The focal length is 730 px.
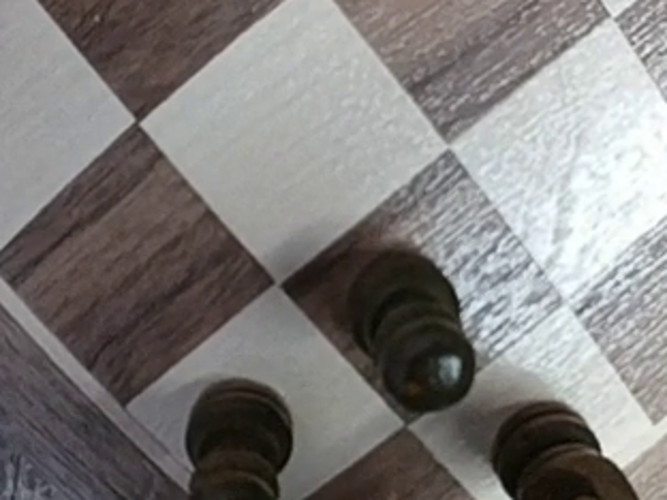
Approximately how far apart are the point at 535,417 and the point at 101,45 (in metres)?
0.08

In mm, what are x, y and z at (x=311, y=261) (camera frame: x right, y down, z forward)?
(-3, 2, 102)

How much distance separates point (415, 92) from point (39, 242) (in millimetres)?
57

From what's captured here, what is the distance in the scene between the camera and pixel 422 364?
79 mm

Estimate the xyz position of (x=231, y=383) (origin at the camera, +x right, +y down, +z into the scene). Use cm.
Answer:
(-1.5, 2.0, 10.6)

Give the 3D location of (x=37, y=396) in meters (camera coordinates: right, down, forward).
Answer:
(-0.045, 0.022, 0.105)

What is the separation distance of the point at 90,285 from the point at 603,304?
0.250ft

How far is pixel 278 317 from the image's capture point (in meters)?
0.10

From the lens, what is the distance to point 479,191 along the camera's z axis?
0.10 m

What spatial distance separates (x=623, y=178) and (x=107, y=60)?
0.247 feet

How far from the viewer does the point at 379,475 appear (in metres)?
0.11

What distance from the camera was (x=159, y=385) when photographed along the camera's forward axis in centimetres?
10.6

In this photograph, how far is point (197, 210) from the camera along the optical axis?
10.0 centimetres

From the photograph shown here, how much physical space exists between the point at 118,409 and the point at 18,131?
0.142ft

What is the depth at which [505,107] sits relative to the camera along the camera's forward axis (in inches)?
3.88

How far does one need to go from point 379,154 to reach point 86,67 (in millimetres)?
42

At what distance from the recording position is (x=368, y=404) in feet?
0.36

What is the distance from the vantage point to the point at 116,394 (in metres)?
0.11
